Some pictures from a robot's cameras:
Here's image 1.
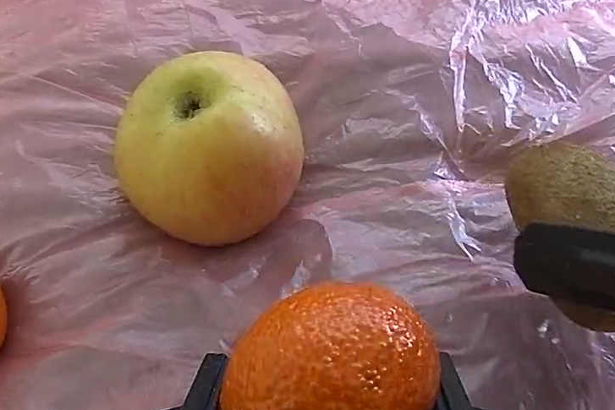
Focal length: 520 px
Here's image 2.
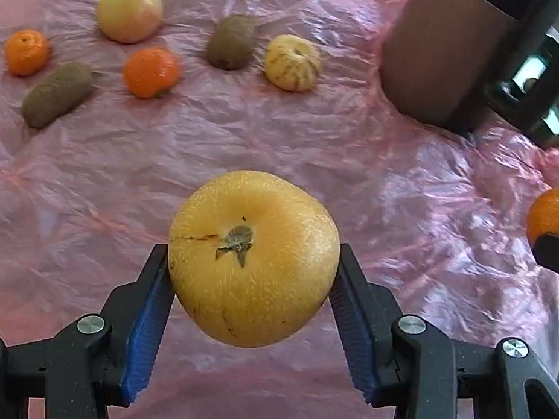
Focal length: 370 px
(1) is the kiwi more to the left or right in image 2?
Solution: left
